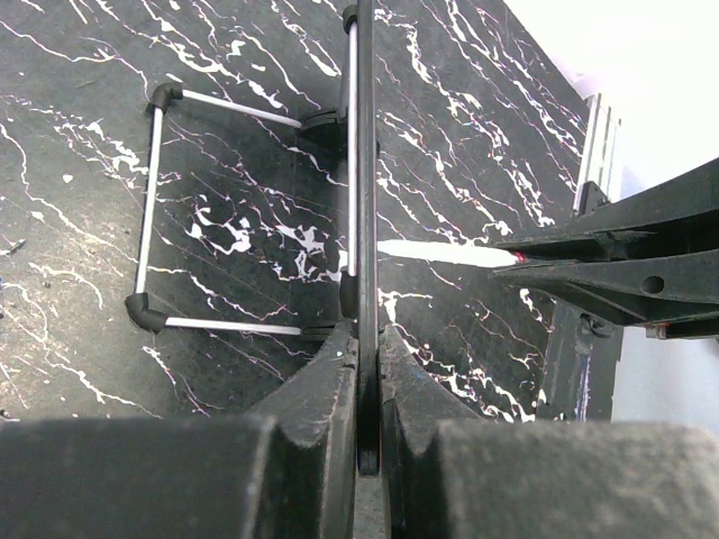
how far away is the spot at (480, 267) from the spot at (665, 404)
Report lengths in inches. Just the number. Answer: 14.3
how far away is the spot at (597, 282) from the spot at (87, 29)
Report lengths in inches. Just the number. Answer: 12.9
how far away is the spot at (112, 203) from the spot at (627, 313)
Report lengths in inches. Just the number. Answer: 11.5
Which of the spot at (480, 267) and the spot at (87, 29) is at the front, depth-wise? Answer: spot at (87, 29)
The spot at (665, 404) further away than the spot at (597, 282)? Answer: yes
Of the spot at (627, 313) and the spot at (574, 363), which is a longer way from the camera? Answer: spot at (574, 363)
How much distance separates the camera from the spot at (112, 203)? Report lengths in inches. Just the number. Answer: 11.1
